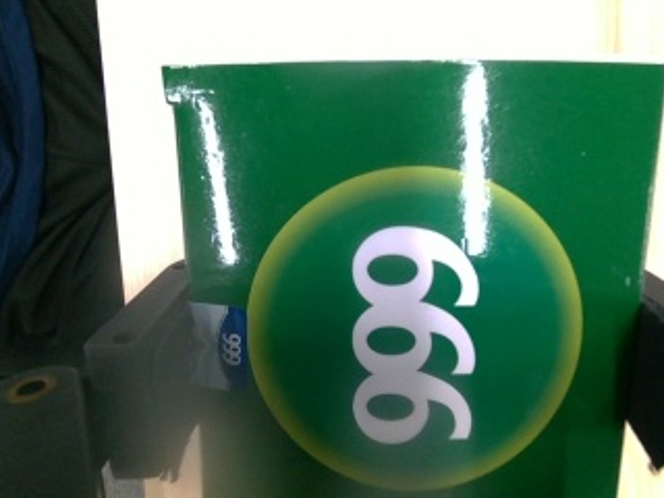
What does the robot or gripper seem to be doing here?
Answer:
It looks to be grasping, or about to grasp, a green printed box.
What distance separates the green box located at (416, 270) from the camera? Use a full sentence.
Answer:
The camera's distance to the green box located at (416, 270) comes out to 0.074 m.
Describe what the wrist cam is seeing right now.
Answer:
A shiny green box with a yellow-edged circle and big white 999 or 666 lettering turned sideways fills most of the view, with dark gripper fingers on either side. It's on or in front of a pale, light wood-like surface, with dark and blue fabric at the left edge. Bright light streaks reflect off the top part of the box.
Is the spot at pixel (160, 198) nearer to the camera than the spot at pixel (573, 430), or the other way round? Use a full sentence.
Answer:
Between the spot at pixel (573, 430) and the spot at pixel (160, 198), the lens is nearest to the spot at pixel (573, 430).
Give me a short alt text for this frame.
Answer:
Green box between dark gripper fingers
